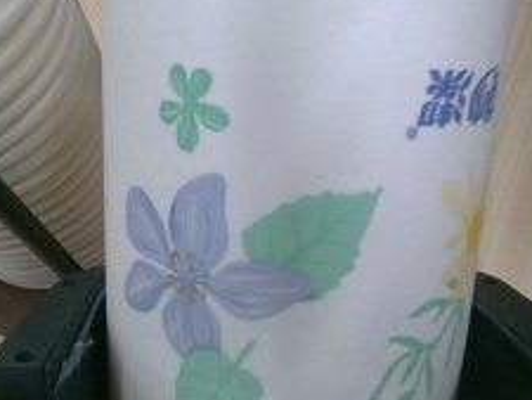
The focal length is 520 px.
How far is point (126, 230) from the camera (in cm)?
6.2
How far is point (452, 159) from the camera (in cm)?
5.3
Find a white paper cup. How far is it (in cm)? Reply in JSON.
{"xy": [299, 95], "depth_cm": 4.8}
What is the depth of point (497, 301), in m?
0.07
